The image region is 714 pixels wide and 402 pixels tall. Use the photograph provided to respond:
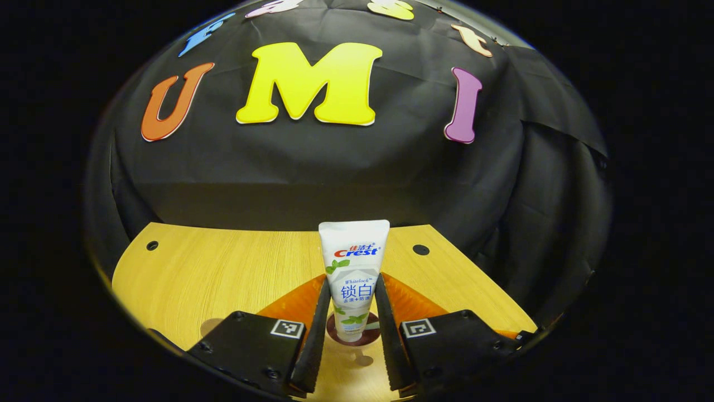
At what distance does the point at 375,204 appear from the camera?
514 mm

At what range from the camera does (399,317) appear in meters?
0.08

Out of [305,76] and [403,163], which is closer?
[305,76]

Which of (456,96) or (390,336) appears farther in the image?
(456,96)

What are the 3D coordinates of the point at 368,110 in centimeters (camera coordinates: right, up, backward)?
(3.9, 26.7, -38.9)

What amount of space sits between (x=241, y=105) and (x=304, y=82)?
161 millimetres

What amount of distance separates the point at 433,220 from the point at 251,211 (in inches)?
22.86

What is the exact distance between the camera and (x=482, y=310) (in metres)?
0.25

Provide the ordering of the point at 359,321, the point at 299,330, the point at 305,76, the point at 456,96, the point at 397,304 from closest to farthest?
the point at 299,330
the point at 397,304
the point at 359,321
the point at 305,76
the point at 456,96

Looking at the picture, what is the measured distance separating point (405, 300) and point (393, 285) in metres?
0.02

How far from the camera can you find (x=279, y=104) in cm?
32.6

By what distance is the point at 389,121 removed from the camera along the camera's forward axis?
0.41m

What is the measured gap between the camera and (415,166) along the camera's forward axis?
0.48m

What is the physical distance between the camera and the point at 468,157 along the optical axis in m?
0.48

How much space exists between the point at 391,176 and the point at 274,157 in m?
0.31

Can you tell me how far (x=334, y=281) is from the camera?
115mm

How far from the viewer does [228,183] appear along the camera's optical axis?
14.35 inches

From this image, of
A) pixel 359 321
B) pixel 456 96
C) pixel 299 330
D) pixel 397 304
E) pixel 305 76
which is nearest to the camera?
pixel 299 330

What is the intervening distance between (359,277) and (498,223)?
744 millimetres

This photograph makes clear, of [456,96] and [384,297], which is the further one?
[456,96]

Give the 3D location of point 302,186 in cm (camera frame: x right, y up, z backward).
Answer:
(-12.8, 5.2, -42.9)

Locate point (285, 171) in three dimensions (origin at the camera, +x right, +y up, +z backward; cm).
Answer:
(-16.2, 9.0, -40.0)

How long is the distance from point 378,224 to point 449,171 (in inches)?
19.77
